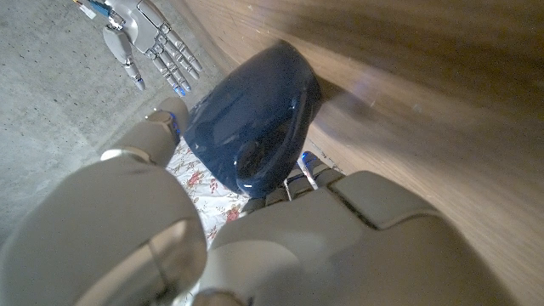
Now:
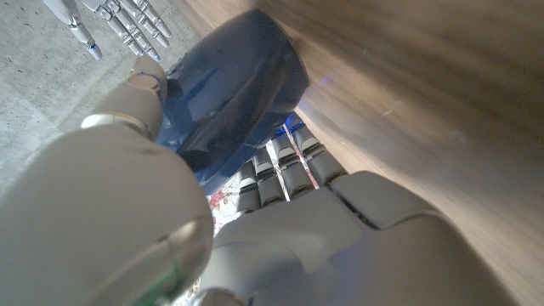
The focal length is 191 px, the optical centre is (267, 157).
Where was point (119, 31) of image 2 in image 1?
[160, 67]
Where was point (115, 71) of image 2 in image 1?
[149, 103]
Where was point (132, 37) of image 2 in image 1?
[170, 72]
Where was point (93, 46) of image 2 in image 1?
[139, 80]
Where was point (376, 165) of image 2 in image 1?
[377, 160]
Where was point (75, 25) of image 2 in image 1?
[128, 64]
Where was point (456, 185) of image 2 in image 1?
[433, 157]
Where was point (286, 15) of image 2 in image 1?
[297, 42]
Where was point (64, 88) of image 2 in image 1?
[106, 118]
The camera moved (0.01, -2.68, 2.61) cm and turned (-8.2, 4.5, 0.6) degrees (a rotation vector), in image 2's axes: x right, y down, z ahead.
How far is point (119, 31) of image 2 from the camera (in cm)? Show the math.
Match in image 1: (160, 67)
Lens distortion: small, but non-square pixels can throw off triangulation
Estimated depth ≈ 36.9 cm
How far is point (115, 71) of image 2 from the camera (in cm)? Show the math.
Match in image 1: (149, 103)
Lens distortion: small, but non-square pixels can throw off triangulation
Estimated depth ≈ 81.2 cm
